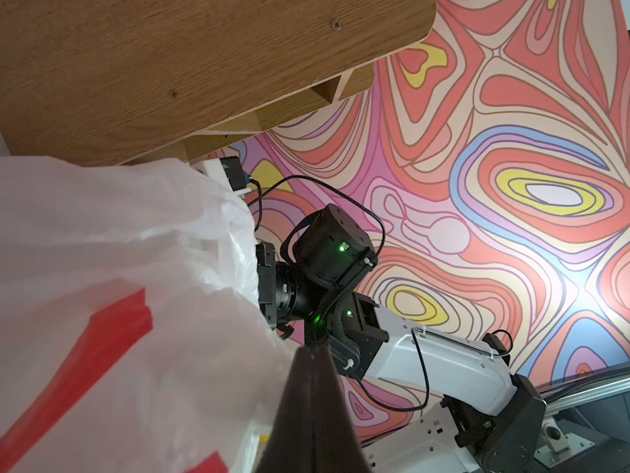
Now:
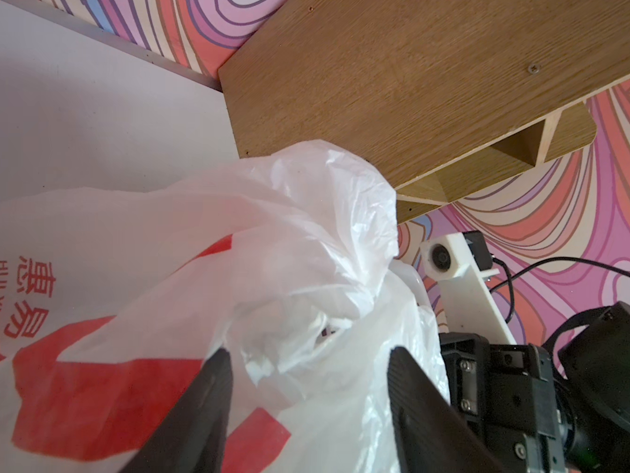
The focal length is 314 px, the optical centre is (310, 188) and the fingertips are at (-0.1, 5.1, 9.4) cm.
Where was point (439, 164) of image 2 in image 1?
[252, 106]
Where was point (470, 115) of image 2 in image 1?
[282, 60]
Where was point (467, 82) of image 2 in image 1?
[281, 23]
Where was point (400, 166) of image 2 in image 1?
[212, 104]
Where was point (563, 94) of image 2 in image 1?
[356, 55]
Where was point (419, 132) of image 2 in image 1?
[232, 69]
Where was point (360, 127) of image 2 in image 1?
[164, 50]
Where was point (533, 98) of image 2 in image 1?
[334, 55]
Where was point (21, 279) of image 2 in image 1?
out of view
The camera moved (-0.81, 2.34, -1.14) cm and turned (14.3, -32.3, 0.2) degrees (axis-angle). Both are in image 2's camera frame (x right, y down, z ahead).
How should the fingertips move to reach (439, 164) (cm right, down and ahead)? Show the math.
In image 1: (252, 106)
Lens distortion: small, but non-square pixels can throw off triangulation
Depth ~ 28.3 cm
Right of the camera ~ 11.6 cm
Down from the camera ~ -2.0 cm
Offset = (right, down, depth) - fingertips = (11.6, -2.0, 28.3) - (-0.1, 5.1, 9.4) = (11.7, -7.1, 18.9) cm
Between the fingers? no
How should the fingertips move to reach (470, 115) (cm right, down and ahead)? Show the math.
In image 1: (282, 60)
Lens distortion: small, but non-square pixels can throw off triangulation
Depth ~ 27.1 cm
Right of the camera ~ 13.8 cm
Down from the camera ~ -5.8 cm
Offset = (right, down, depth) - fingertips = (13.8, -5.8, 27.1) - (-0.1, 5.1, 9.4) = (13.9, -10.9, 17.7) cm
Between the fingers? no
